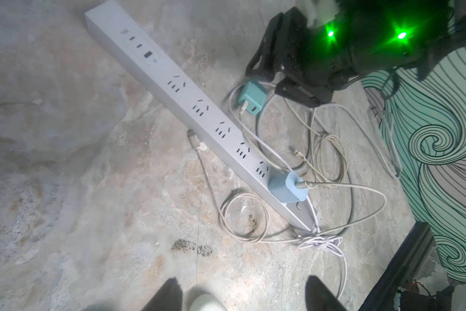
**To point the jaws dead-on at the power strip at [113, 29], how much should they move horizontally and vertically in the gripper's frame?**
16.4 cm to the left, then 13.3 cm up

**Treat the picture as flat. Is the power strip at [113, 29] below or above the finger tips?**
Above

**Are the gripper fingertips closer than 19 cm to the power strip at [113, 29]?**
No

